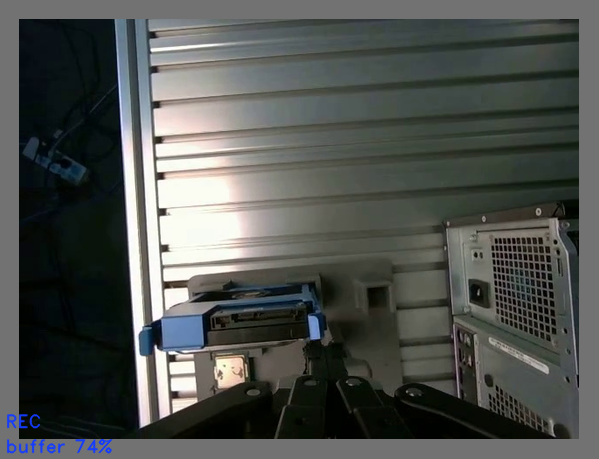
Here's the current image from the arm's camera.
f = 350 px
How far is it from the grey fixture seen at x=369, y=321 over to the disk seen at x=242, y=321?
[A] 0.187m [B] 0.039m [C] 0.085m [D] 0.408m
[A] 0.187m
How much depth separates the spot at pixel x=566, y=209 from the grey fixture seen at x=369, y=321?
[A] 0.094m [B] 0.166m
[B] 0.166m
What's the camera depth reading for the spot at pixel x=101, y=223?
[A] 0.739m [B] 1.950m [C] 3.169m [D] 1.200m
[D] 1.200m
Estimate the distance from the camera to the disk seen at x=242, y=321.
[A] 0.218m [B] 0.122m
[A] 0.218m
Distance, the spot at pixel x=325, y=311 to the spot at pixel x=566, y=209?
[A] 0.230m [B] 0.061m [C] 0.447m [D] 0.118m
[A] 0.230m
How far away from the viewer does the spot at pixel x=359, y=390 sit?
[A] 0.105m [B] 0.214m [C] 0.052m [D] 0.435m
[A] 0.105m
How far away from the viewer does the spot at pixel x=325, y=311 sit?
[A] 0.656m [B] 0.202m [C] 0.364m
[C] 0.364m
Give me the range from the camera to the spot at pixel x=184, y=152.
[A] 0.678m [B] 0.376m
[B] 0.376m
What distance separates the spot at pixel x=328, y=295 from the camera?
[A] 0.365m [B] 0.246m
[A] 0.365m
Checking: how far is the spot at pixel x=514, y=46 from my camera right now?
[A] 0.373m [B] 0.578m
[A] 0.373m
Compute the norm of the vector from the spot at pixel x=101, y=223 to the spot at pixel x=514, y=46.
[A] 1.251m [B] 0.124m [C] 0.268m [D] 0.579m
[A] 1.251m
